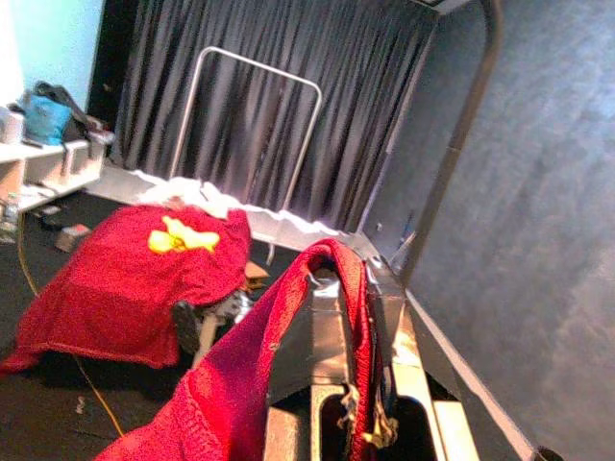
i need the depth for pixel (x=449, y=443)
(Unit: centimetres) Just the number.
6.1
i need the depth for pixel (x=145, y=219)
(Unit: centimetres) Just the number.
147.3
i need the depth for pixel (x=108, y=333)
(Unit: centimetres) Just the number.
115.3
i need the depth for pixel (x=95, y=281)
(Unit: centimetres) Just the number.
116.1
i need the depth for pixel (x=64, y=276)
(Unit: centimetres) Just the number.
116.7
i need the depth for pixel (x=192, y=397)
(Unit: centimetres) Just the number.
9.8
